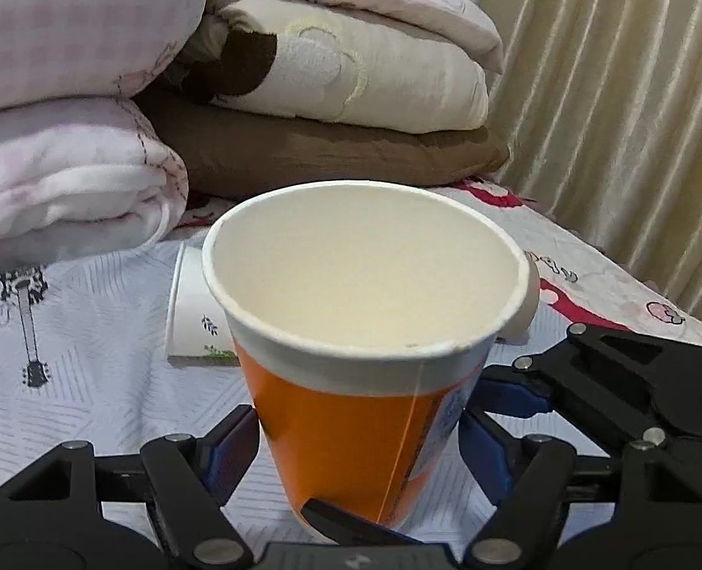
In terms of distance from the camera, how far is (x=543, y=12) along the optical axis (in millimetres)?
1076

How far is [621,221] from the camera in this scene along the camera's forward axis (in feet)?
3.155

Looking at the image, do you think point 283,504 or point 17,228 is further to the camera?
point 17,228

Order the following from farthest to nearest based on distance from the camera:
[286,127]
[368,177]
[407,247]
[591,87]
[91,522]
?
[591,87] → [368,177] → [286,127] → [407,247] → [91,522]

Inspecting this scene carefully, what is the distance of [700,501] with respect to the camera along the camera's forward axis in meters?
0.063

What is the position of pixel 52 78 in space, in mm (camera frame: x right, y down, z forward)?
(-219, -154, 274)

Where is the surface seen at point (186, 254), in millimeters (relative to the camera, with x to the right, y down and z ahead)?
(-98, -19, 271)

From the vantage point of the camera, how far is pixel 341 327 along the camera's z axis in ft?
0.483

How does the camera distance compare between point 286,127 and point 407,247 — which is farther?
point 286,127

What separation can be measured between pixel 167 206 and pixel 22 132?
146mm

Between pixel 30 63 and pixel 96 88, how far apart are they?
0.247ft

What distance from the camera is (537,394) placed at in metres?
0.154

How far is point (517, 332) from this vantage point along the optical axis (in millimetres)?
382

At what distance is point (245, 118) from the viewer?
0.521 meters

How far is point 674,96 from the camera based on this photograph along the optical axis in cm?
81.4

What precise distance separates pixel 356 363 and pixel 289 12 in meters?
0.511

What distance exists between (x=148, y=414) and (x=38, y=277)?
0.148 meters

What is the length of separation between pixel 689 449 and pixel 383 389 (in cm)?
9.6

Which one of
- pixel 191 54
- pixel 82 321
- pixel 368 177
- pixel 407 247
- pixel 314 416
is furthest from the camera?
pixel 368 177

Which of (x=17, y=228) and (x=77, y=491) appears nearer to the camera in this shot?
(x=77, y=491)

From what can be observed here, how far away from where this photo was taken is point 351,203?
0.142 metres

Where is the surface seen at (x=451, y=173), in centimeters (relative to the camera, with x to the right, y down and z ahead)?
(17.1, -19.1, 78.4)

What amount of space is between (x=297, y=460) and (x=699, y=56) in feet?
3.791
